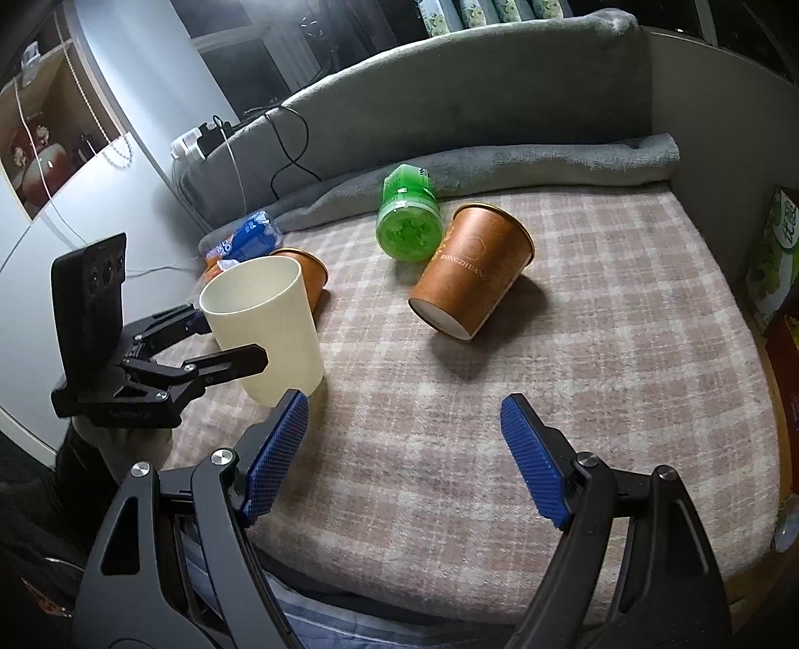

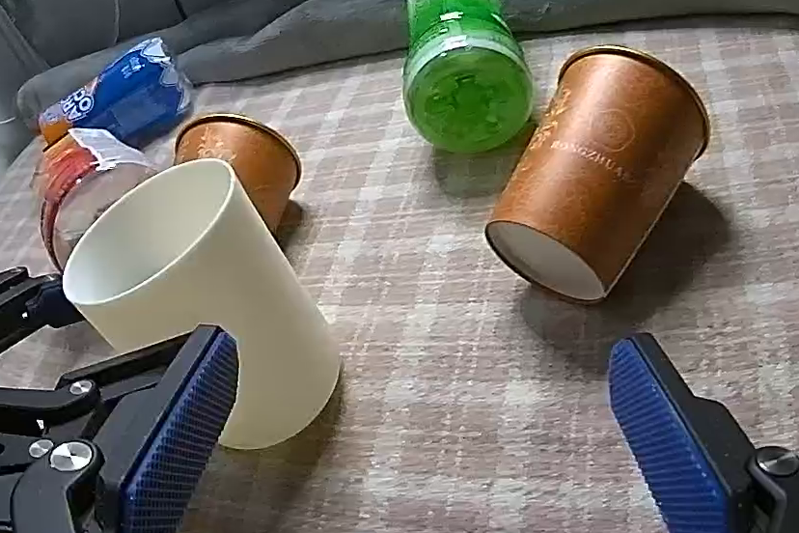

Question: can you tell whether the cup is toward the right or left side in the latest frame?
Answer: right

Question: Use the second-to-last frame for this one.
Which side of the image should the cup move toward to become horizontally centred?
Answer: right

